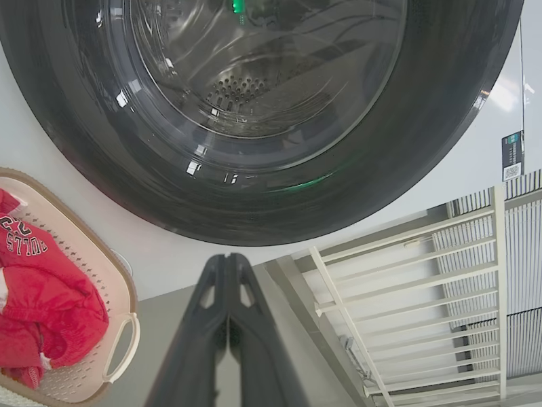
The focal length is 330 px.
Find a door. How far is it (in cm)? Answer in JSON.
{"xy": [443, 108], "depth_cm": 33.4}
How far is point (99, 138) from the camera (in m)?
0.389
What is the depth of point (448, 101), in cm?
33.0
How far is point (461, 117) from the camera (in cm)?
33.2
